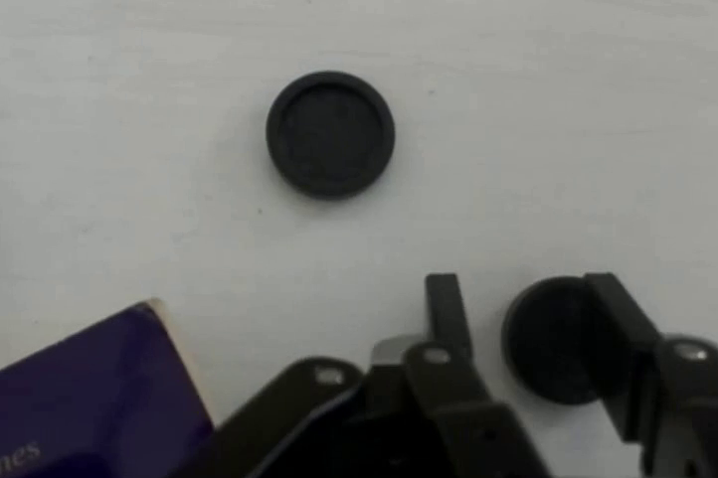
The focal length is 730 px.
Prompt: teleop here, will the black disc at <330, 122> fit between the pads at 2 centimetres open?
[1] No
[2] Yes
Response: 1

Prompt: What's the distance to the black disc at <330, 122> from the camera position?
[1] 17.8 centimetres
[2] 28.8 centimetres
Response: 1

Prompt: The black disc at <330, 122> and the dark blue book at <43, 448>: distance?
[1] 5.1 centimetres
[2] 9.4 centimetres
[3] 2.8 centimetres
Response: 2

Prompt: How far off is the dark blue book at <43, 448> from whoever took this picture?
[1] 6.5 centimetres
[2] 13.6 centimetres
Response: 2

